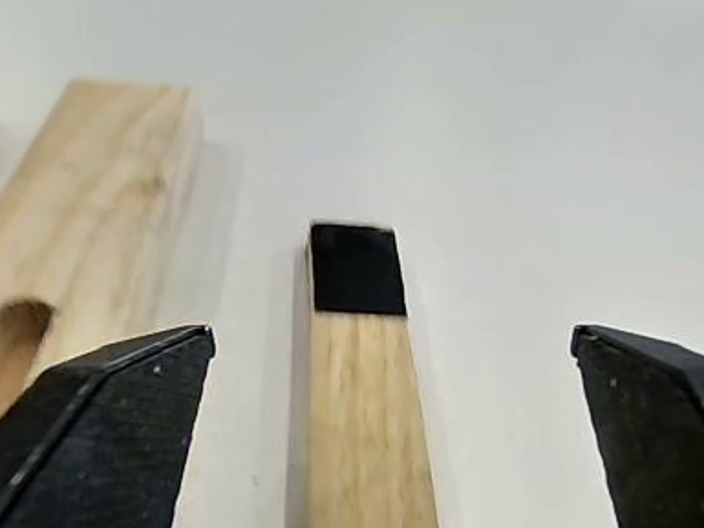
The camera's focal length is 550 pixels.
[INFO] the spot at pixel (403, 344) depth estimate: 0.139 metres.
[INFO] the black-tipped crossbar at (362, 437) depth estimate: 0.119 metres.
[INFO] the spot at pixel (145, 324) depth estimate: 0.130 metres.
